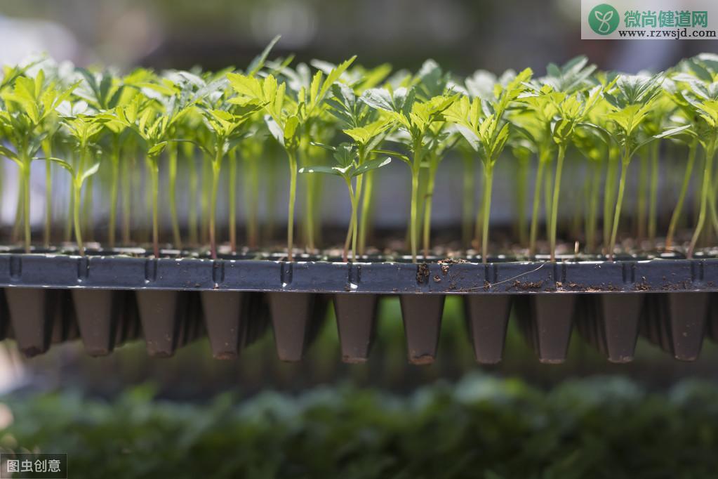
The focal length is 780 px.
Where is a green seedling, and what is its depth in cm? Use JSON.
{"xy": [487, 135], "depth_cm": 32.9}
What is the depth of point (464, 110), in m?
0.325
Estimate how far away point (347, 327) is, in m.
0.345
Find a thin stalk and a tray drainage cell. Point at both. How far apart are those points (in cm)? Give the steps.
Thin stalk: pixel (556, 197), depth: about 34.4 cm
Tray drainage cell: pixel (676, 322), depth: about 34.2 cm
Gap in the image plane: about 7.6 cm
Depth gap = 34.4 - 34.2 = 0.2 cm
Straight-line distance = sqrt(gap in the image plane^2 + depth gap^2) = sqrt(7.6^2 + 0.2^2) = 7.6 cm
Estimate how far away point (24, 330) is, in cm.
35.6
